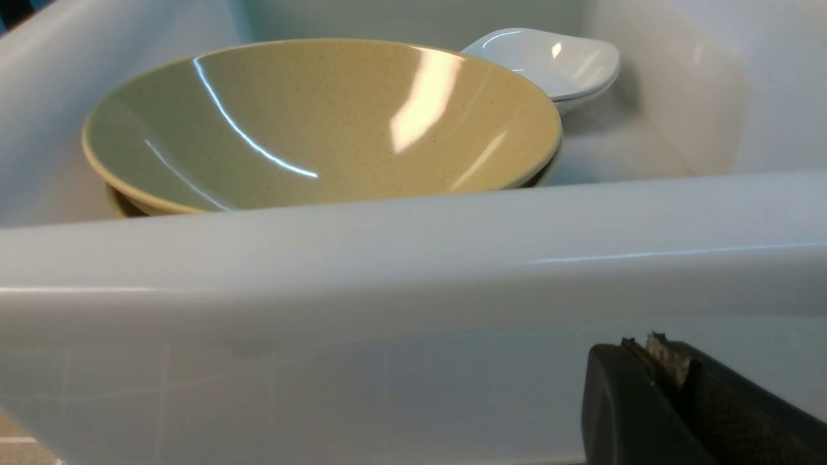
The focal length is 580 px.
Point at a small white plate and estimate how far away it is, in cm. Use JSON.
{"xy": [570, 63], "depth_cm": 49.7}
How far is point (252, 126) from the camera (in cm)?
34.5
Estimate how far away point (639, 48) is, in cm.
48.6
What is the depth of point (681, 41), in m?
0.419
